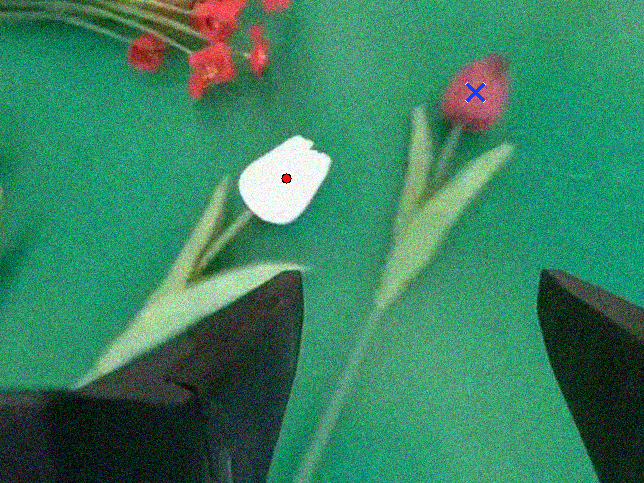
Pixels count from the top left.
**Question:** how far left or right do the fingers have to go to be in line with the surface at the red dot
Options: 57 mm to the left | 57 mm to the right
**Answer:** 57 mm to the left

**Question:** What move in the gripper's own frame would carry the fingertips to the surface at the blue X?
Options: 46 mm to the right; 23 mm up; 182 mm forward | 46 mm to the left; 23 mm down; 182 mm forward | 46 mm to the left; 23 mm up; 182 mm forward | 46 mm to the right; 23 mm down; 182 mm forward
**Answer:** 46 mm to the right; 23 mm up; 182 mm forward

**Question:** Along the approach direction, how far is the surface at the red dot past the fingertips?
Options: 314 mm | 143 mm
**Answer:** 143 mm

